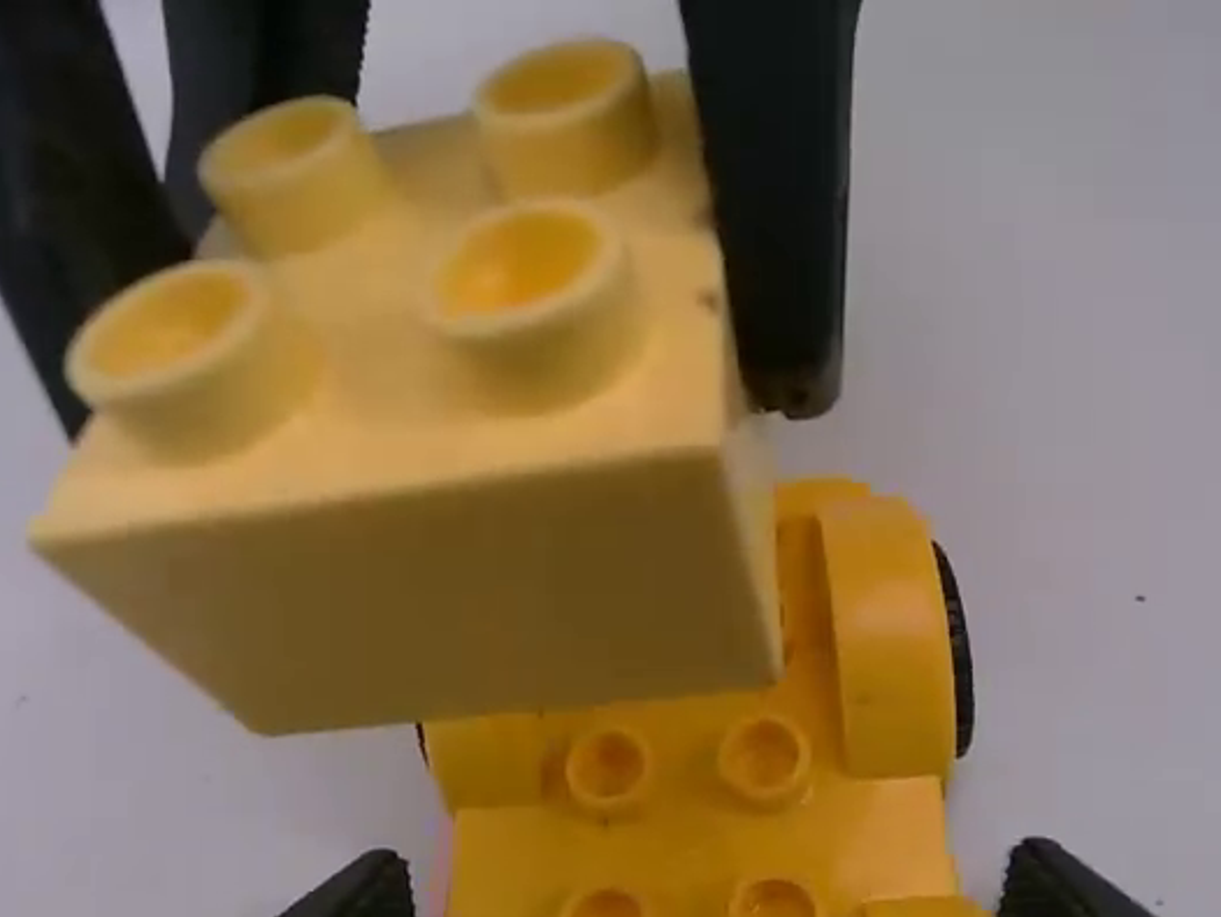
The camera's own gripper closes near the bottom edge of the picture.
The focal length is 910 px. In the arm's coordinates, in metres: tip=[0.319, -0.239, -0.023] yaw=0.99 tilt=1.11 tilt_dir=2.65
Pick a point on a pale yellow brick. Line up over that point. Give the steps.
Pale yellow brick: pixel (418, 558)
Going straight down, the gripper lands at: (709, 894)
Offset right in the picture ≈ -0.002 m
Offset up in the picture ≈ -0.004 m
Picture right, in the arm's axes = (cos(yaw), sin(yaw)) = (cos(0.99), sin(0.99)) = (0.549, 0.836)
Picture up, in the arm's axes = (-sin(yaw), cos(yaw)) = (-0.836, 0.549)
Move = offset right × picture right + offset up × picture up = -0.002 × (0.549, 0.836) + (-0.004) × (-0.836, 0.549) = (0.002, -0.004) m
New position = tip + move = (0.319, -0.239) + (0.002, -0.004) = (0.321, -0.243) m
Length of the move = √(0.002² + (-0.004)²) = 0.004 m
Lined up to begin with (within 0.02 m)? 0.004 < 0.02, so yes
